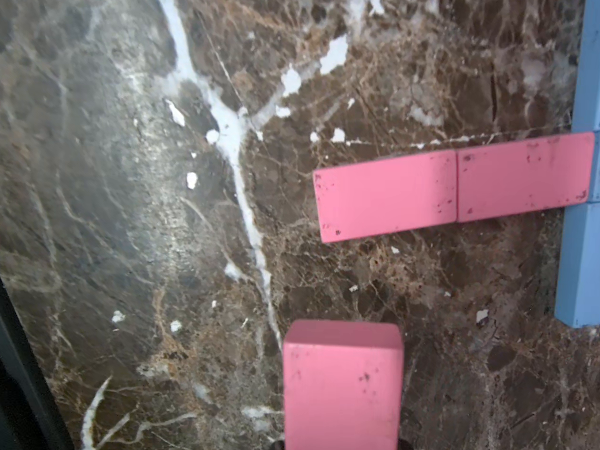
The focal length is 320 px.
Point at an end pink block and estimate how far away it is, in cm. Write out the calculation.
Location: (388, 195)
Opposite edges: (317, 207), (456, 185)
Span in pixels = sqrt((456 - 317)**2 + (207 - 185)**2) = 141 px
True span ~ 6.0 cm
Distance from the camera = focal length * true span / span in pixels = 320 * 6.0 / 141 = 13.6 cm
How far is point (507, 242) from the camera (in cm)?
16.2
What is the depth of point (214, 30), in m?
0.123
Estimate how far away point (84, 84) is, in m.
0.124
